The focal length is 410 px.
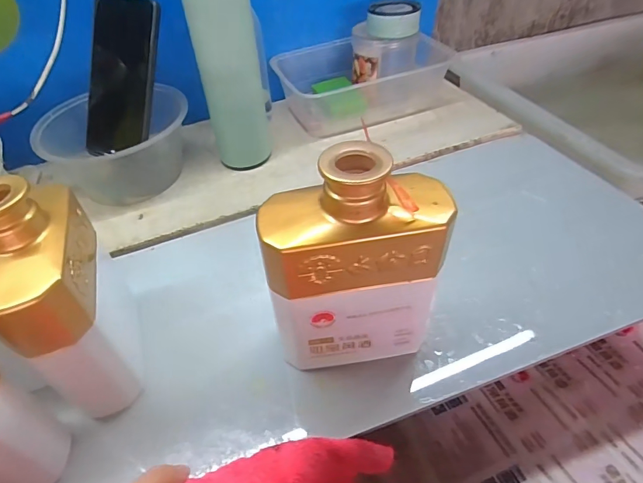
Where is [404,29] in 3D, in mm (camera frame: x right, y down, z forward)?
(99, -259, 518)

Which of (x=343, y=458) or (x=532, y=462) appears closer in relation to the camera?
(x=343, y=458)

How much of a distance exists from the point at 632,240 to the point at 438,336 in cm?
21.6

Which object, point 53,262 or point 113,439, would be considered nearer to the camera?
point 53,262

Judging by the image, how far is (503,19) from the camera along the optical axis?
27.74 inches

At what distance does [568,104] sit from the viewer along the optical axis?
79.0cm

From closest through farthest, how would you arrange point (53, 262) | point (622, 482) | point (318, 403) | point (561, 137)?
point (53, 262) < point (318, 403) < point (622, 482) < point (561, 137)

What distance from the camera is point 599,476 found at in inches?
14.74

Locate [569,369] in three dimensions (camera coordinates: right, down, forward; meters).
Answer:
(0.249, 0.130, 0.447)

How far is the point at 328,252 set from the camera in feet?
0.75

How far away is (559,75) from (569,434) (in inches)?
24.78

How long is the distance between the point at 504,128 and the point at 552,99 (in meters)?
0.36

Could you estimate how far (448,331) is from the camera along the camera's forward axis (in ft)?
1.11

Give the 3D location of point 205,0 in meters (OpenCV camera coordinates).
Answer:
(-0.110, -0.229, 0.383)

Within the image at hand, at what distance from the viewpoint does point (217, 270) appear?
1.266 ft

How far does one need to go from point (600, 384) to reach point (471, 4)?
55.0cm

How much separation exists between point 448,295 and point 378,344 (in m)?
0.10

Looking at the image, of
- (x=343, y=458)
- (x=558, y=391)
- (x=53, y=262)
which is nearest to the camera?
(x=53, y=262)

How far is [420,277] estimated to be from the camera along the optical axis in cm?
25.6

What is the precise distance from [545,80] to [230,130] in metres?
0.61

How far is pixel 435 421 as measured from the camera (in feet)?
1.32

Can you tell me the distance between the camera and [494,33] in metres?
0.71
